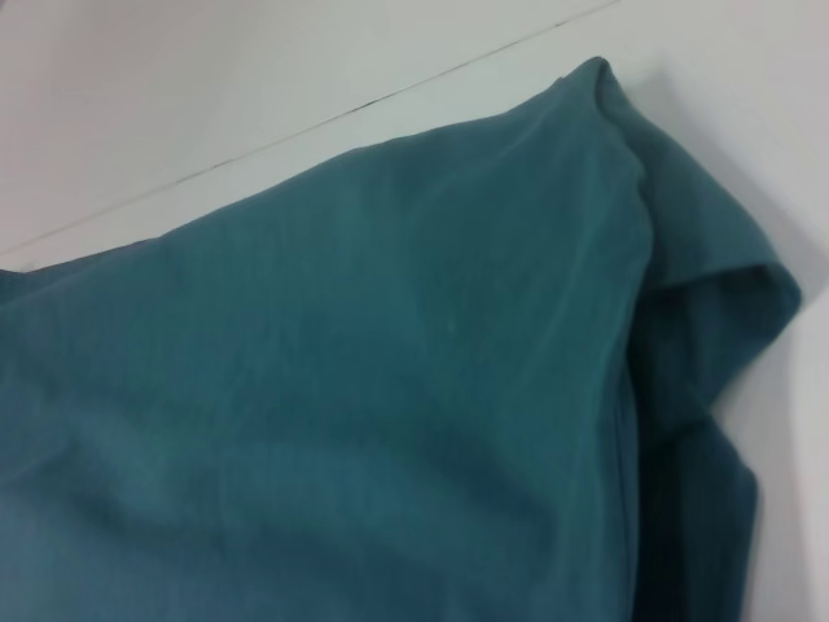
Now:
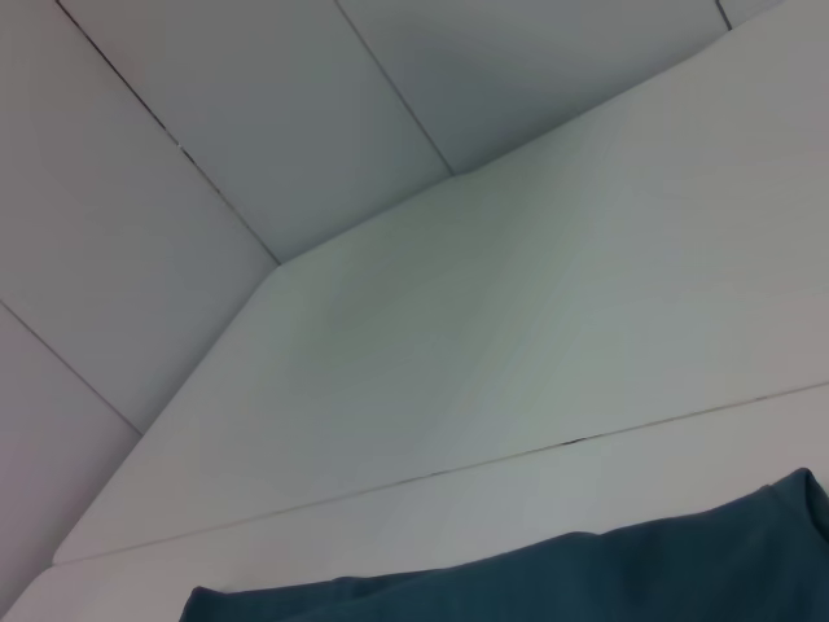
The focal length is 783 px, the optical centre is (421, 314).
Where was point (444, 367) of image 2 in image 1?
[221, 50]
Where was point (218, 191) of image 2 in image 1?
out of view
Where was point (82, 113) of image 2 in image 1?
out of view
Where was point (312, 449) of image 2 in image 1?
[80, 162]
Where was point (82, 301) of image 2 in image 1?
out of view
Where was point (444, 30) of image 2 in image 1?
out of view
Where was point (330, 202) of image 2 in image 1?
out of view
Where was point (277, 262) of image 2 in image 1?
out of view
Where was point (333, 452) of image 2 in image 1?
[103, 163]
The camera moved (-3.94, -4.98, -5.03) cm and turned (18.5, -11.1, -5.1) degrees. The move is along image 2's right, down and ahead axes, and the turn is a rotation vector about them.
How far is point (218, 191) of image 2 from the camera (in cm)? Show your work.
Match in image 1: out of view, so can't triangulate
Estimated depth ≈ 128.4 cm
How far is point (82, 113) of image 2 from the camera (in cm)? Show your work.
Match in image 1: out of view, so can't triangulate
Estimated depth ≈ 113.9 cm
